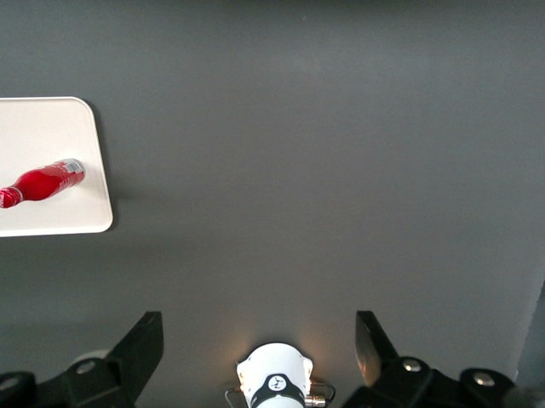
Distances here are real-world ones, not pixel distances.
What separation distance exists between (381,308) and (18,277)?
2.680 feet

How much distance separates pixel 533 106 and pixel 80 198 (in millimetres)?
940

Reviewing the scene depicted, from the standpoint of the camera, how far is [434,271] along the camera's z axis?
770mm

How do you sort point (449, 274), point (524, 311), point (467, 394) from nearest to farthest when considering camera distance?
point (467, 394) → point (449, 274) → point (524, 311)

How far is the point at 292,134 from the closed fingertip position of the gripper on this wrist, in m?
0.53

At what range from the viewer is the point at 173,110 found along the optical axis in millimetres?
614

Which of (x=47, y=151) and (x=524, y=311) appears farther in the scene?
(x=524, y=311)

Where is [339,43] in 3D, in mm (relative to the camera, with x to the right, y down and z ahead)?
(116, -298, 603)

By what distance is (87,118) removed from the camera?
1.987ft

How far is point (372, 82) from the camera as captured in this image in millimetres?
628

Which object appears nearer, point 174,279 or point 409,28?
point 409,28

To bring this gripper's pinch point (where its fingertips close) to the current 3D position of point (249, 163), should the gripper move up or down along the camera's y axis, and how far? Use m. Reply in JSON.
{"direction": "up", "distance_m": 0.135}

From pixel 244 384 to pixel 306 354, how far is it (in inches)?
6.47

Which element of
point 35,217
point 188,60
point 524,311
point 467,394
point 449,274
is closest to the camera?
point 467,394

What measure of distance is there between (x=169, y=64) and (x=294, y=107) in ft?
0.79

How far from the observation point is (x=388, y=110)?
2.122ft

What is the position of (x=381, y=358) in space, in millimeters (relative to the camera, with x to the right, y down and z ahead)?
(33, 48, 102)

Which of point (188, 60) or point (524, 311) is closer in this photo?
point (188, 60)

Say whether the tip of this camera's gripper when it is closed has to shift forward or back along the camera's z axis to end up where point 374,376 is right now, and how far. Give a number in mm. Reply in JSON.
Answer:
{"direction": "back", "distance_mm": 51}

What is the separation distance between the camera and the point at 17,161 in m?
0.62

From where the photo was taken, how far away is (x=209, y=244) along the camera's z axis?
703 millimetres

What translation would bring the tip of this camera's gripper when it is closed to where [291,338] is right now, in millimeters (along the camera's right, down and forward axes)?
(47, 275, 642)

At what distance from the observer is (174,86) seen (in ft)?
1.97

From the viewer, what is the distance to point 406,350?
0.84 meters

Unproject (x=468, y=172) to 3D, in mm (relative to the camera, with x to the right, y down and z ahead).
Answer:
(414, -70, 701)

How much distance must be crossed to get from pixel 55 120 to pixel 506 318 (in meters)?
1.12

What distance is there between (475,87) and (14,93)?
2.854 ft
